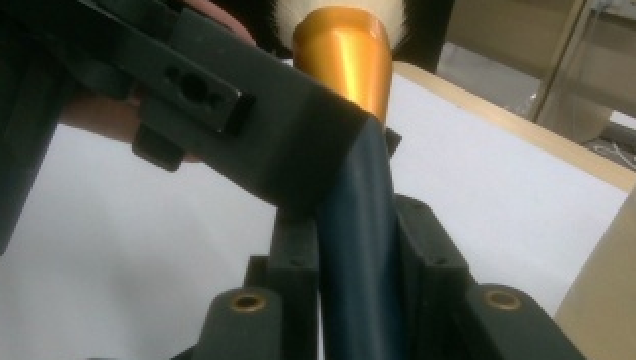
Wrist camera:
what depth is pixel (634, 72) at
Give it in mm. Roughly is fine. About 1228 millimetres.
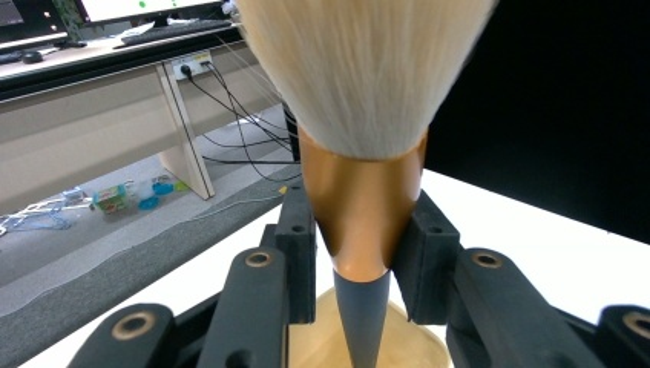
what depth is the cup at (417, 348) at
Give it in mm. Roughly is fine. About 180 millimetres.
